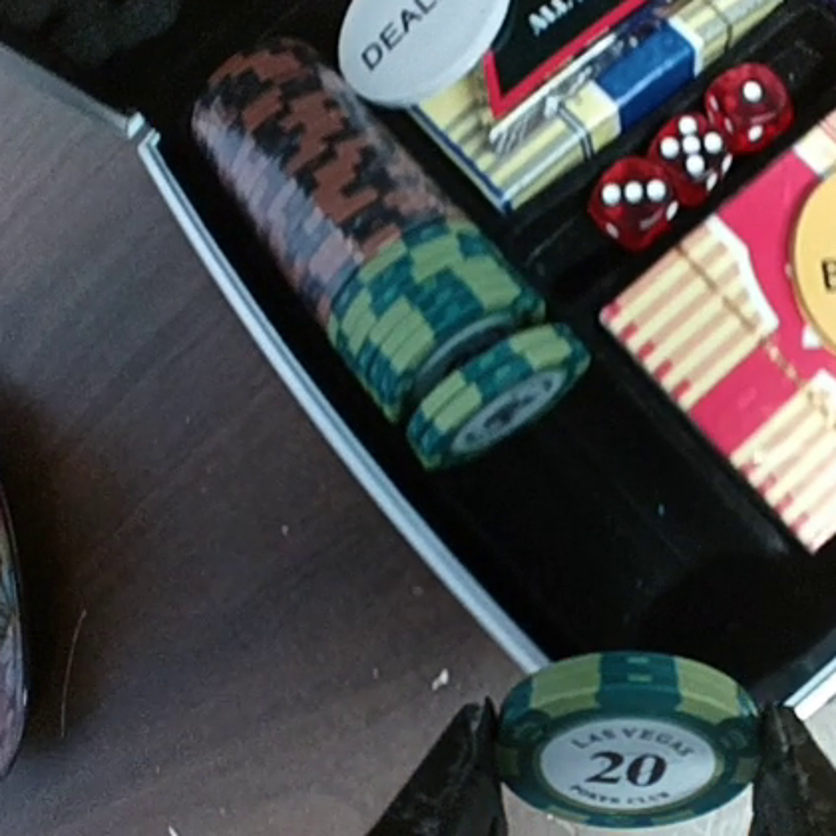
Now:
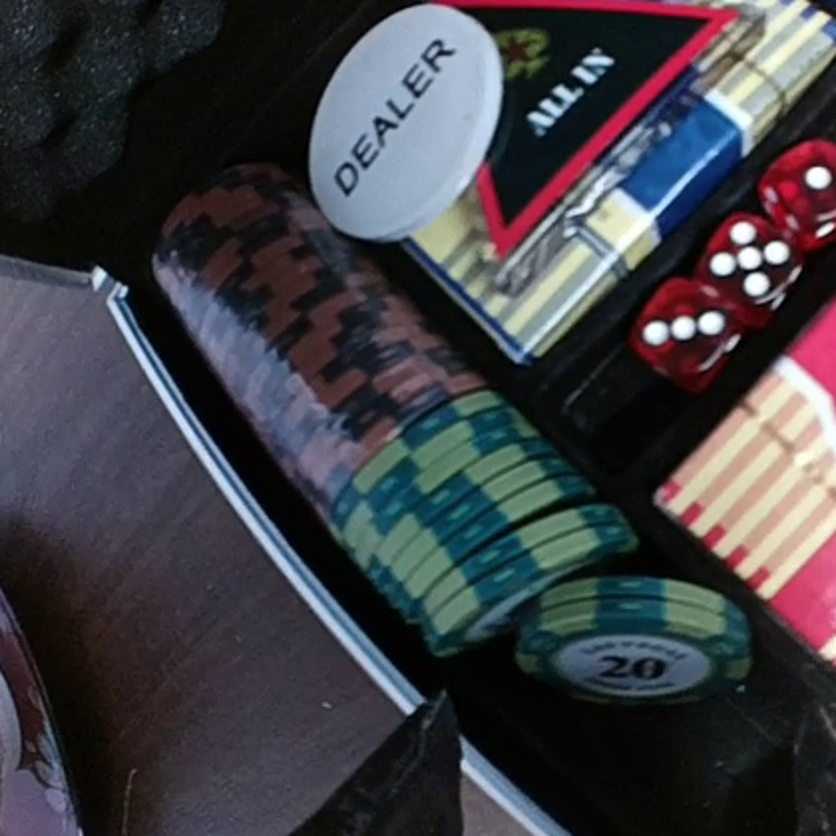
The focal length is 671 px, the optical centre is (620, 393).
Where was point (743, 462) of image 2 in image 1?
[674, 292]
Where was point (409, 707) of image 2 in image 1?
[373, 485]
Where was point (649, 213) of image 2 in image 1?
[615, 103]
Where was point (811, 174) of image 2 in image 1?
[747, 87]
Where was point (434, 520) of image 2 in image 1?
[423, 302]
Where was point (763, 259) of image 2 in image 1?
[702, 146]
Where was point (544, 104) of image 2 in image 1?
[542, 10]
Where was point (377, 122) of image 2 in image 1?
[403, 13]
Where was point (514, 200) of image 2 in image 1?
[510, 78]
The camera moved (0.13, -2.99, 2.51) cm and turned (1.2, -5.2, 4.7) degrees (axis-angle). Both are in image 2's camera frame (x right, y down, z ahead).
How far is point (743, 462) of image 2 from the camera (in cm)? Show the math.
Same point in image 1: (674, 292)
Lens distortion: small
With the camera's turn undone = (674, 292) rotated by (-1.2, 5.2, -4.7) degrees = (728, 299)
Shift in y = 299 − 462 = -163 px
Pixels from centre = 299 − 393 = -94 px
Depth = (focal length × move down − pixels from centre × move ahead) ÷ shift = (671 × (-2.99) − (-94) × 2.51) ÷ (-163) = (-2006.29 − (-235.94)) ÷ (-163) = -1770.35 ÷ (-163) = 10.9 cm
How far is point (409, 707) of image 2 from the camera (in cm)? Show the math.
Same point in image 1: (373, 485)
Lens distortion: too large to triangulate
Depth by eye ≈ 10.3 cm
